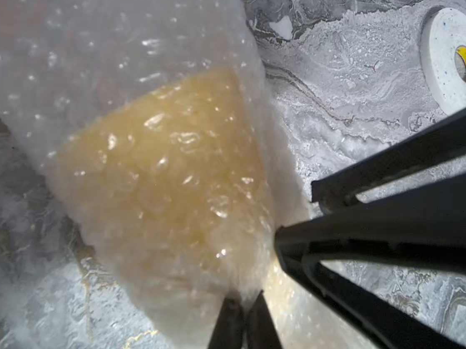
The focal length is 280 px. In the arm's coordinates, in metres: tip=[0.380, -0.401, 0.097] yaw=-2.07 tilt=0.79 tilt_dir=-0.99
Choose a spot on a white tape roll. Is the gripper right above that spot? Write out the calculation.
White tape roll: at (451, 40)
Spot straight below the gripper: (191, 274)
Offset right in the picture ≈ 0.277 m
Offset up in the picture ≈ 0.209 m
Picture right, in the arm's axes = (cos(yaw), sin(yaw)) = (cos(-2.07), sin(-2.07)) = (-0.479, -0.878)
Picture up, in the arm's axes = (-sin(yaw), cos(yaw)) = (0.878, -0.479)
Move = offset right × picture right + offset up × picture up = 0.277 × (-0.479, -0.878) + 0.209 × (0.878, -0.479) = (0.051, -0.343) m
New position = tip + move = (0.380, -0.401) + (0.051, -0.343) = (0.431, -0.744) m
Distance to move = √(0.051² + (-0.343)²) = 0.347 m
Lined up (within 0.02 m)? 0.347 ≥ 0.02, so no
